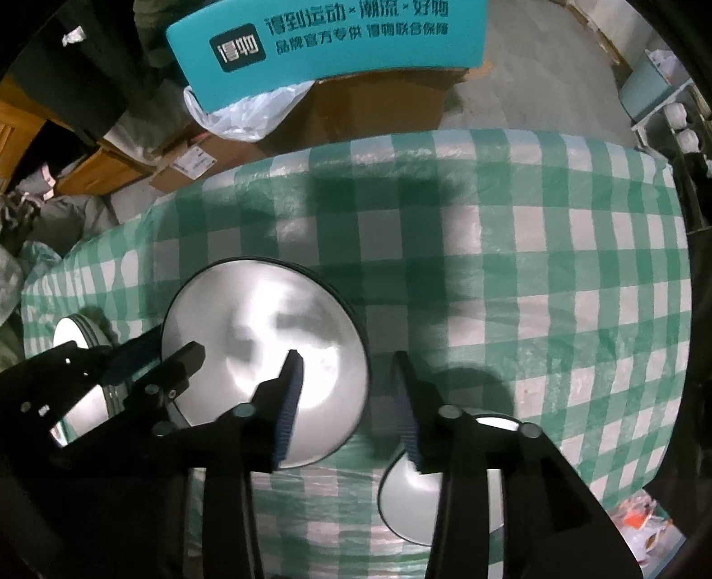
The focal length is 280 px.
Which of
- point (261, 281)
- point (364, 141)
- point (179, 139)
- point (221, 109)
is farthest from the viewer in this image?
point (179, 139)

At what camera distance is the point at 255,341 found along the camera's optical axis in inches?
5.80

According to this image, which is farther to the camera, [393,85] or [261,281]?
[393,85]

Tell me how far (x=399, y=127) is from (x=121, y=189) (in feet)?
2.875

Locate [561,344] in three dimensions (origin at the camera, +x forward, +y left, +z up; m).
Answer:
(0.179, -0.169, -0.045)

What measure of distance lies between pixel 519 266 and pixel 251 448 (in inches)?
7.93

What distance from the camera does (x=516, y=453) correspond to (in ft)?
0.202

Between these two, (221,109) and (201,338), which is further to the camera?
(221,109)

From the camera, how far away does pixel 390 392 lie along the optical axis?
19.3cm

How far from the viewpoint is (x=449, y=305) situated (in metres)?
0.190

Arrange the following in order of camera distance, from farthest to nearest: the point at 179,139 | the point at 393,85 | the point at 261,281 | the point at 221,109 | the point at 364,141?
the point at 179,139, the point at 393,85, the point at 221,109, the point at 364,141, the point at 261,281

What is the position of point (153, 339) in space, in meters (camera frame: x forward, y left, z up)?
(0.128, 0.116, -0.029)

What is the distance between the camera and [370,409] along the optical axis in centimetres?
19.4

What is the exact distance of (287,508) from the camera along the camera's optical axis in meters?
0.189

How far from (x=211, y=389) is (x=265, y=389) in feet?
0.234

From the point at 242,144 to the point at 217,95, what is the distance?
272mm

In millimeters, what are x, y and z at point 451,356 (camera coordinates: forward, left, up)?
(191, -70, -48)

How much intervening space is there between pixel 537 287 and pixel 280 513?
0.293 m

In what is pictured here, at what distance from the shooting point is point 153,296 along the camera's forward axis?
196 millimetres

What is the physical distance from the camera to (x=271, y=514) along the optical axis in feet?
0.615

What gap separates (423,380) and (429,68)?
32.6cm

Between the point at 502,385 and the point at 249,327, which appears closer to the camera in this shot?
the point at 249,327

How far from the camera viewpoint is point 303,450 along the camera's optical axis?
125mm
